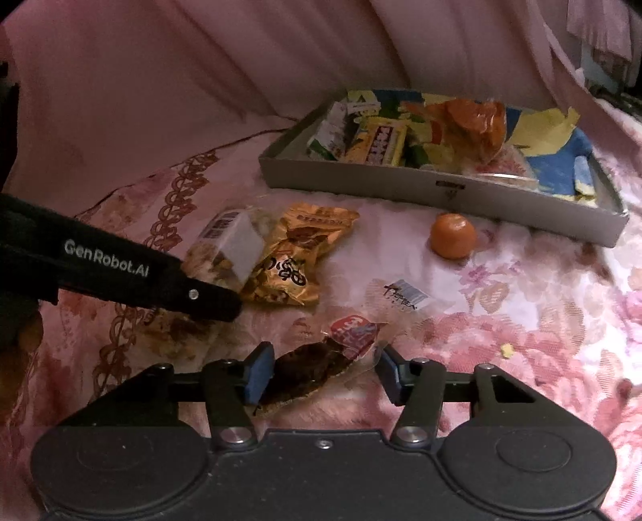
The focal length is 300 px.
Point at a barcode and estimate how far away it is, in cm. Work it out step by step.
Pixel: (405, 299)
Opposite edges: (387, 284), (422, 306)
Size in the image = √((422 - 387)² + (306 - 284)²) = 41 px
True size ≈ 2.8 cm
Distance from the camera = focal length × true size / size in the image = 300 × 2.8 / 41 = 20.5 cm
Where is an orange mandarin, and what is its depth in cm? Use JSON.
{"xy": [452, 235], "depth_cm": 19.4}
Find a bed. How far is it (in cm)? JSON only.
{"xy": [521, 320], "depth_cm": 16.3}
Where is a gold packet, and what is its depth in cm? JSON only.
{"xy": [297, 256], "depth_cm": 21.0}
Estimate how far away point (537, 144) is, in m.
0.289
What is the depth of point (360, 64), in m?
0.388
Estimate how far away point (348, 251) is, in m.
0.221
